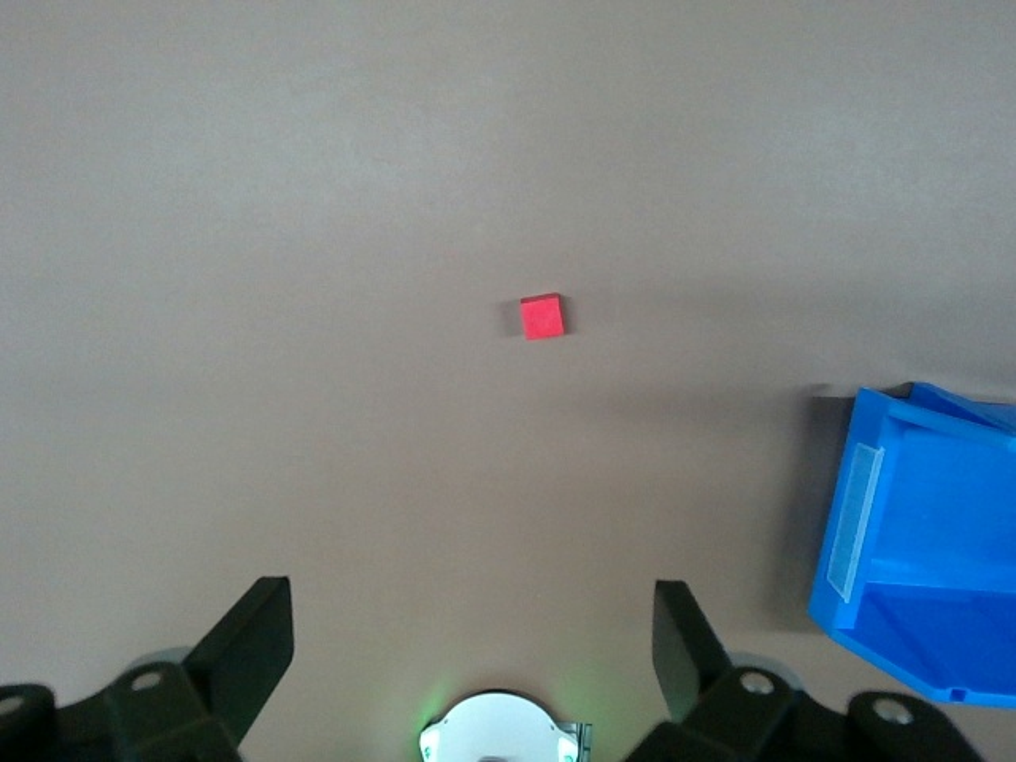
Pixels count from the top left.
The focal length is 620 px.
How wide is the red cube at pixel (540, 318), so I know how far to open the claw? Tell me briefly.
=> roughly 42 millimeters
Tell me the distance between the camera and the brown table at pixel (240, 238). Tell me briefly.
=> Roughly 590 millimeters from the viewpoint.
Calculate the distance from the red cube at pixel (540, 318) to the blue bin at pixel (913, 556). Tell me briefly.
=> approx 463 millimeters
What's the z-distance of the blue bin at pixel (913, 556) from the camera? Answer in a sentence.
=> The depth is 634 millimeters.
